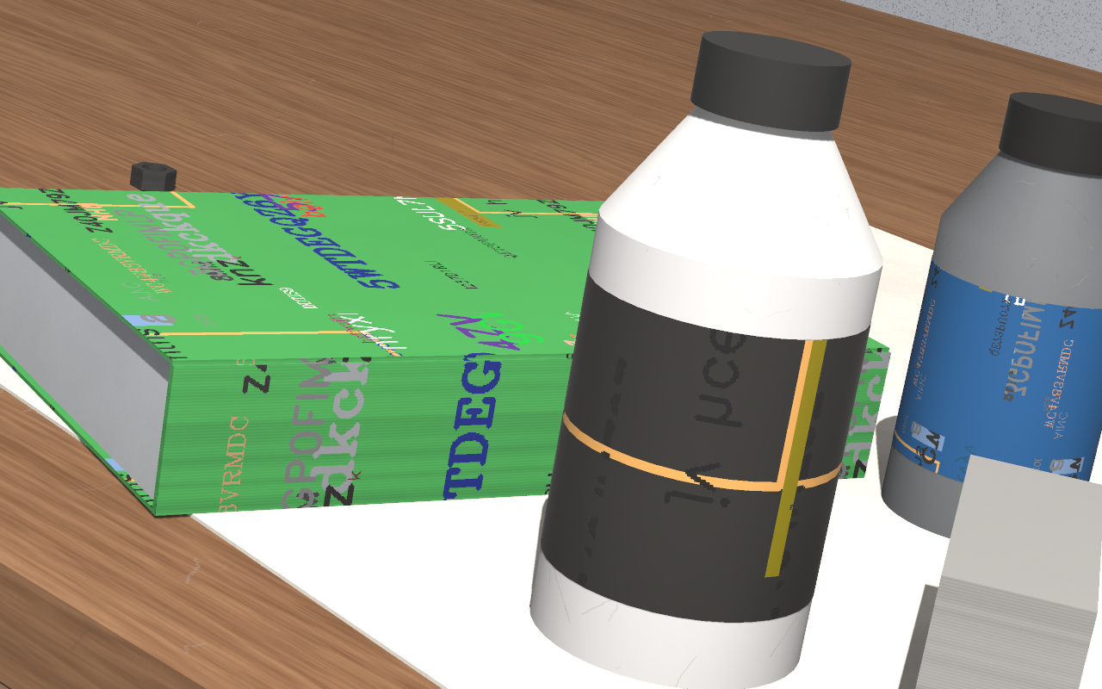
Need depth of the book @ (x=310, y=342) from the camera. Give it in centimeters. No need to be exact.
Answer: 55
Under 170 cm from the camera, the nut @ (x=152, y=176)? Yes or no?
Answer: Yes
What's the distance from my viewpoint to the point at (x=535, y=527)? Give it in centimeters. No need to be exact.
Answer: 56
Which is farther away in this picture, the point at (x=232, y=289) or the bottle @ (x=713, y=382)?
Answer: point at (x=232, y=289)
